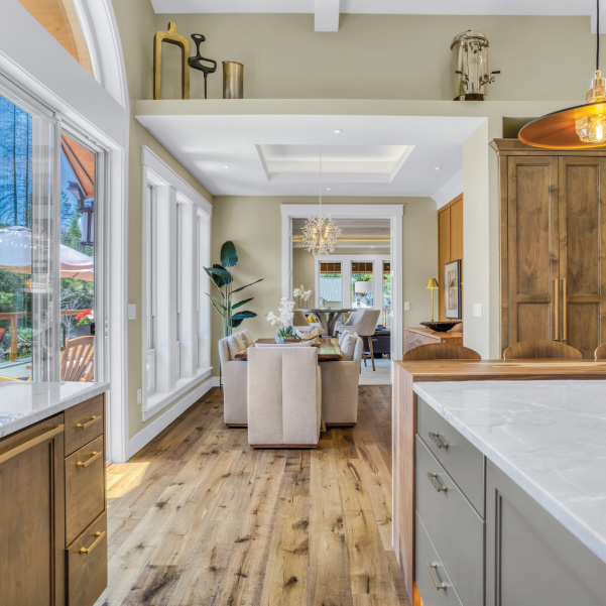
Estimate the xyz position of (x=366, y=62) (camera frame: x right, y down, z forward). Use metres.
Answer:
(0.54, -2.04, 3.74)

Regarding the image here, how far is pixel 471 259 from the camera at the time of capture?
3715 millimetres

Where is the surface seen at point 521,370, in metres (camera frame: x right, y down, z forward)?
(0.89, 0.27, 1.78)

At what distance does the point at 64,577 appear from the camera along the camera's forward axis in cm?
136

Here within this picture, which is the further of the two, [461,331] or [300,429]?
[461,331]

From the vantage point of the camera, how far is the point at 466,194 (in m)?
3.83

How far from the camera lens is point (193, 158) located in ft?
14.7

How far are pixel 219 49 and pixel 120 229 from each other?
1837mm

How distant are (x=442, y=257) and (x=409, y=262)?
44 centimetres

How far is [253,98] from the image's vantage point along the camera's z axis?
3.69m

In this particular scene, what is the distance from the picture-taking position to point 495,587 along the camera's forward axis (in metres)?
0.95

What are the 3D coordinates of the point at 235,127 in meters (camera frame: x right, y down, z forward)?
(-0.55, -1.43, 3.59)

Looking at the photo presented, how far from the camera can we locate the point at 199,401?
518 centimetres

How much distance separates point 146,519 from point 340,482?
1.18 metres

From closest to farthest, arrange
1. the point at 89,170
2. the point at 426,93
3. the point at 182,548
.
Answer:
the point at 182,548
the point at 89,170
the point at 426,93

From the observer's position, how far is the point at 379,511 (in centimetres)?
243

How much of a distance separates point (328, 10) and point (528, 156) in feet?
6.43

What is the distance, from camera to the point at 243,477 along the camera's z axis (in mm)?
2908

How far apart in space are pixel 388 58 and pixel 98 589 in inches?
159

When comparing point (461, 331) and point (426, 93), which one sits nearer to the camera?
point (426, 93)

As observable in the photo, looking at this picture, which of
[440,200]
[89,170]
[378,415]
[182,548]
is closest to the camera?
[182,548]

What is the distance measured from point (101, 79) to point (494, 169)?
291cm

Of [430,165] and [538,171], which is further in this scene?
[430,165]
